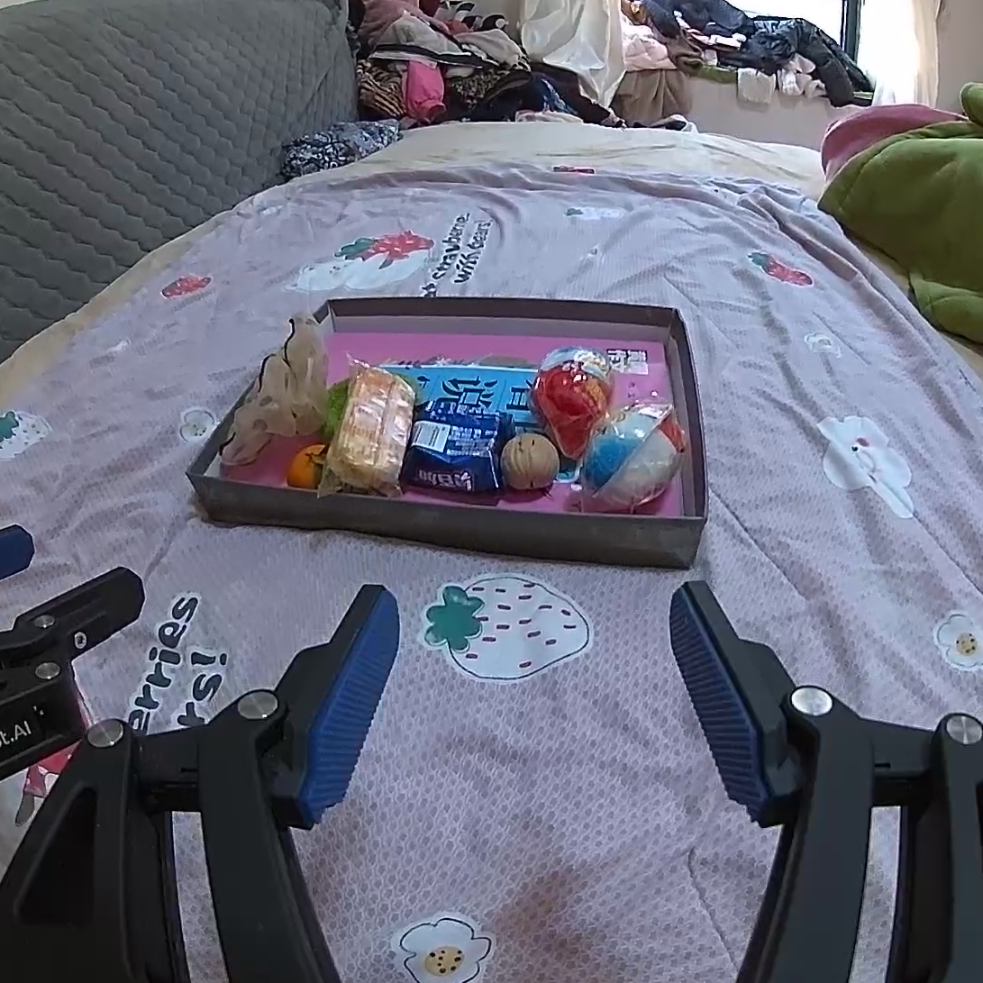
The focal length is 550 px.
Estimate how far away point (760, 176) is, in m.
0.98
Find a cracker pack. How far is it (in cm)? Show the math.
Pixel: (368, 430)
Endpoints: (335, 428), (408, 441)
Size in the image = √((408 − 335)² + (441 − 428)²) = 74 px
Physical size ≈ 4.0 cm
Distance from the camera = focal length × physical size ÷ size in the image = 550 × 4.0 ÷ 74 = 29.7 cm
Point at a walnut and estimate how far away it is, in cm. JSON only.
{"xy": [531, 463], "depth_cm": 29.8}
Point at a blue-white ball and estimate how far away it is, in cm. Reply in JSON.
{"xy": [630, 457], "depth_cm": 26.5}
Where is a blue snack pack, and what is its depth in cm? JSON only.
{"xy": [454, 452], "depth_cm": 30.2}
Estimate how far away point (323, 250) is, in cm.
60.6
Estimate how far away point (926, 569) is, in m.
0.24
